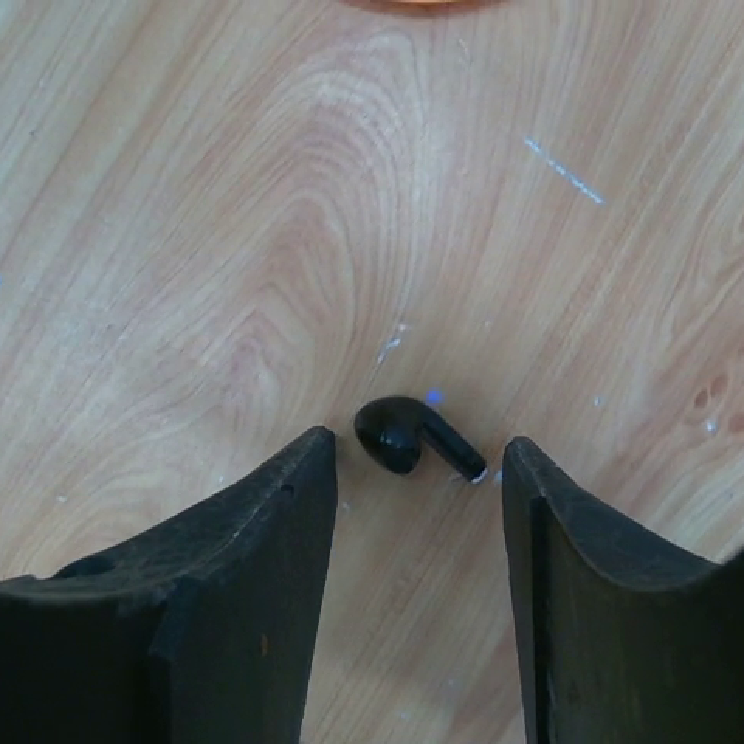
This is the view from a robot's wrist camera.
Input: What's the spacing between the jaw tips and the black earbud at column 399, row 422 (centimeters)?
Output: Roughly 0.9cm.
